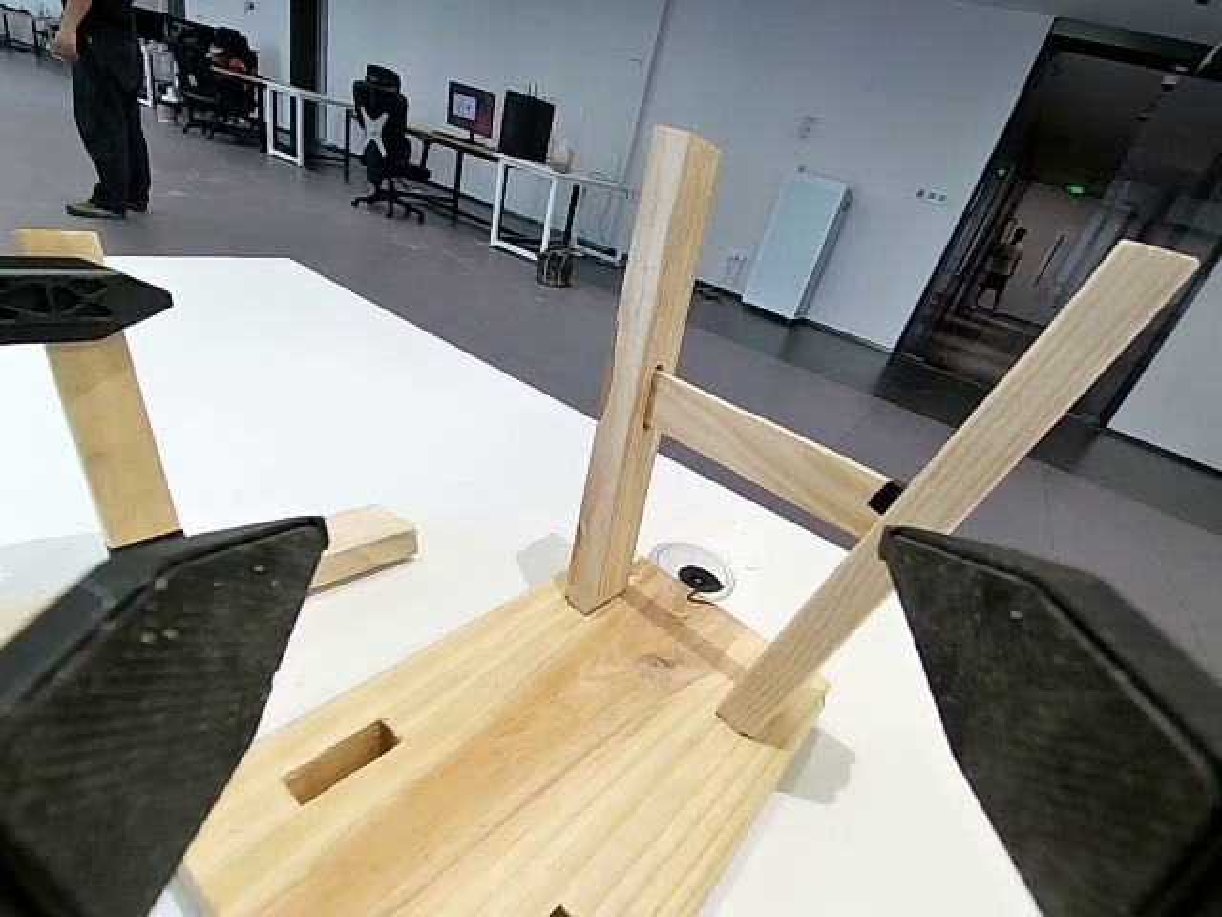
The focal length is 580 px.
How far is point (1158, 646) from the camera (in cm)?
5.5
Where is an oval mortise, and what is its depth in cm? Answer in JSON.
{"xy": [375, 740], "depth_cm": 21.2}
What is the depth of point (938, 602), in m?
0.081
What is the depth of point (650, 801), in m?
0.212
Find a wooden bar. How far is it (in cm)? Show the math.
Pixel: (778, 459)
Endpoints: (652, 397), (867, 505)
Size in the image = √((867 − 652)² + (505 − 397)²) = 241 px
True size ≈ 10.3 cm
Depth = focal length × true size / size in the image = 580 × 10.3 / 241 = 24.8 cm
